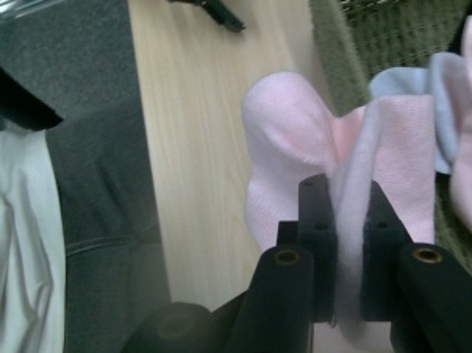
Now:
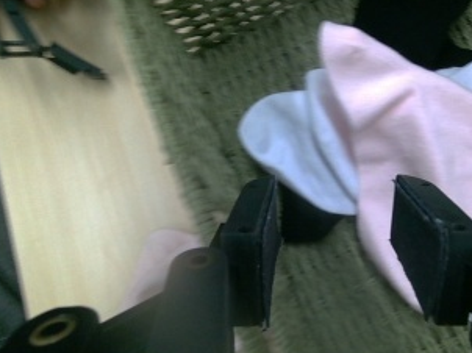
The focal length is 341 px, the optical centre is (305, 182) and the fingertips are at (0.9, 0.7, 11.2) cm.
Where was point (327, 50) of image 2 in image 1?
[470, 37]
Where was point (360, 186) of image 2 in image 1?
[459, 151]
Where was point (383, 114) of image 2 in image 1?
out of view
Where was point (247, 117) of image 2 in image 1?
[373, 82]
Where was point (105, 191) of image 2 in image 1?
[230, 124]
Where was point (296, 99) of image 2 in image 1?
[416, 74]
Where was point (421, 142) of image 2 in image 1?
out of view
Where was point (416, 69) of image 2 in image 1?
out of view
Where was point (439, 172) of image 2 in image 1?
out of view
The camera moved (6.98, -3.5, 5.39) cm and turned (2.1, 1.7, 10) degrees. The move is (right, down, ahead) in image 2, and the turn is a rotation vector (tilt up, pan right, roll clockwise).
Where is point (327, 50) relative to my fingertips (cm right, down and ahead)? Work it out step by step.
Match in image 1: (470, 37)
Lens distortion: small
With the camera's turn undone = (470, 37) rotated by (-2.1, -1.7, -10) degrees = (430, 29)
Shift in x = 430 - 327 = 103 px
Pixels from centre = 430 - 305 = 125 px
Depth = (focal length * move right - pixels from centre * move ahead) / shift = (341 * 6.98 - 125 * 5.39) / 103 = (2380.18 - 673.75) / 103 = 1706.43 / 103 = 16.6 cm
Right of the camera = (x - centre x) * depth / focal length = (327 - 305) * 16.6 / 341 = 1.1 cm
Down from the camera = (y - centre y) * depth / focal length = (50 - 182) * 16.6 / 341 = -6.4 cm
Offset = (right, down, depth) - fingertips = (1.1, -6.4, 16.6) - (0.9, 0.7, 11.2) = (0.2, -7.1, 5.4) cm
Is that point where the fingertips would close? no
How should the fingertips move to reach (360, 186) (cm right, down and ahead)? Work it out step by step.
Match in image 1: (459, 151)
Lens distortion: small
With the camera's turn undone = (459, 151) rotated by (-2.1, -1.7, -10) degrees = (440, 139)
Shift in x = 440 - 360 = 80 px
Pixels from centre = 440 - 305 = 135 px
Depth = (focal length * move right - pixels from centre * move ahead) / shift = (341 * 6.98 - 135 * 5.39) / 80 = (2380.18 - 727.65) / 80 = 1652.53 / 80 = 20.7 cm
Right of the camera = (x - centre x) * depth / focal length = (360 - 305) * 20.7 / 341 = 3.3 cm
Down from the camera = (y - centre y) * depth / focal length = (186 - 182) * 20.7 / 341 = 0.2 cm
Offset = (right, down, depth) - fingertips = (3.3, 0.2, 20.7) - (0.9, 0.7, 11.2) = (2.4, -0.5, 9.5) cm
Is that point where the fingertips would close? no
